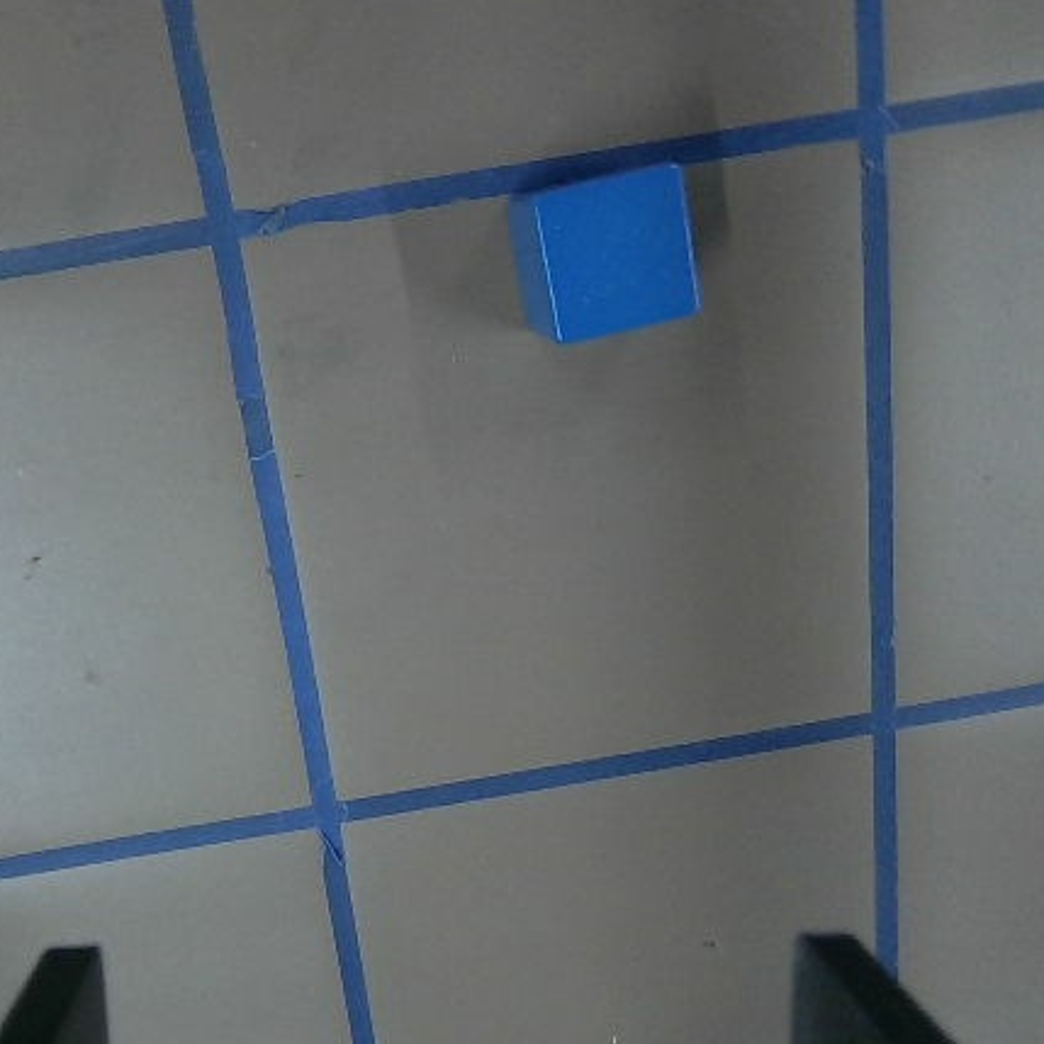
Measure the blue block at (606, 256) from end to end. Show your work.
True size ≈ 5.8 cm
Edge pixels: (520, 274), (689, 239)
Size in the image = √((689 - 520)² + (274 - 239)²) = 173 px
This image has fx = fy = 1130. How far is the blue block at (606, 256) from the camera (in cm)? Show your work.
Depth = focal length × true size / size in the image = 1130 × 5.8 / 173 = 37.9 cm
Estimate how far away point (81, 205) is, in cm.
40.3
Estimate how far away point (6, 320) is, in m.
0.413
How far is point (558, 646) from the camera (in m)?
0.461
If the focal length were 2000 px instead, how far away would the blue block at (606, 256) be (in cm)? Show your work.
Depth = focal length × true size / size in the image = 2000 × 5.8 / 173 = 67.1 cm
